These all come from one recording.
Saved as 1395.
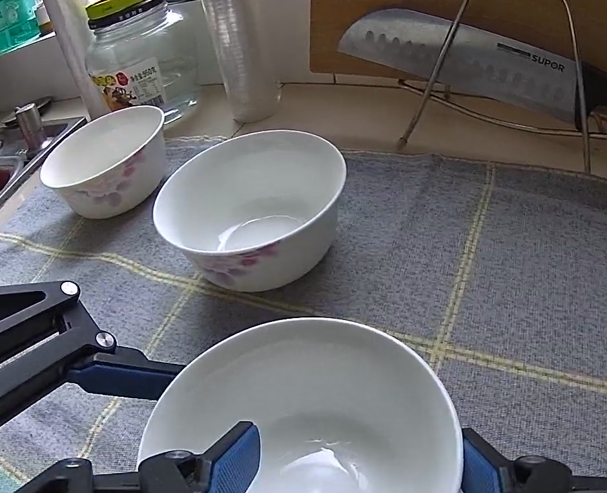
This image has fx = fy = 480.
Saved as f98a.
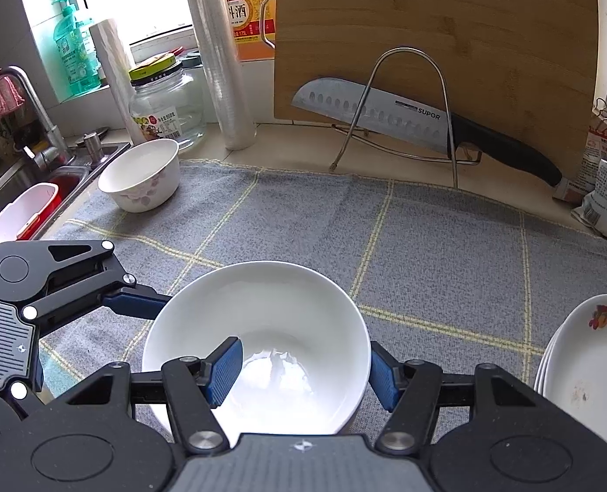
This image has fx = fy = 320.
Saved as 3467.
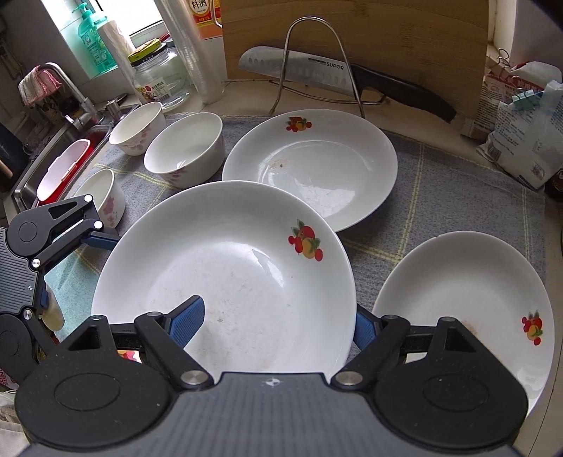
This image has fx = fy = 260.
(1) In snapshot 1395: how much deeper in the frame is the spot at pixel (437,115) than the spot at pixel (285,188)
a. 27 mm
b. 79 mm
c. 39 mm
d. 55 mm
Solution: b. 79 mm
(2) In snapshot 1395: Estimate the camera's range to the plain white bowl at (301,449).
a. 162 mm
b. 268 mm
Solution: a. 162 mm
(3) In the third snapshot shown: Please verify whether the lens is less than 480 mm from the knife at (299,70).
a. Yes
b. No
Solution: a. Yes
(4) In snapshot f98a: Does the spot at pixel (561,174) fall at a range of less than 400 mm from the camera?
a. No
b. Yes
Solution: b. Yes
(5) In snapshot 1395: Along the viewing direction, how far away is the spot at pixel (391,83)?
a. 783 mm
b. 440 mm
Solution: b. 440 mm
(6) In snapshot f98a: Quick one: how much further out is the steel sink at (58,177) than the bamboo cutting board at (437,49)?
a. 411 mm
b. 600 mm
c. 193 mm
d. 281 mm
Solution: d. 281 mm
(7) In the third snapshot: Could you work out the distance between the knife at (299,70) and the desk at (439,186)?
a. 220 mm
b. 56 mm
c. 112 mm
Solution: a. 220 mm
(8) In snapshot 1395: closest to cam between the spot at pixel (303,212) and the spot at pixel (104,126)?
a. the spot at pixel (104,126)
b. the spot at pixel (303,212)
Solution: b. the spot at pixel (303,212)
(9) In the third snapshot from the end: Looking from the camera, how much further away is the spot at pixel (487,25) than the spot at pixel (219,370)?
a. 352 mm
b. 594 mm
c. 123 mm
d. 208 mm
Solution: c. 123 mm
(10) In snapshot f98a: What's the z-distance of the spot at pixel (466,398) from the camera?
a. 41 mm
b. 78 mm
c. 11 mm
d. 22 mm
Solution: b. 78 mm
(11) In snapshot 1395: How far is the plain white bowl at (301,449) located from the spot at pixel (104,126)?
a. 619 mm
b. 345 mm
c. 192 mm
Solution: b. 345 mm
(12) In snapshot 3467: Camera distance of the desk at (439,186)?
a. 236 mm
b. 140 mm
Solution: a. 236 mm
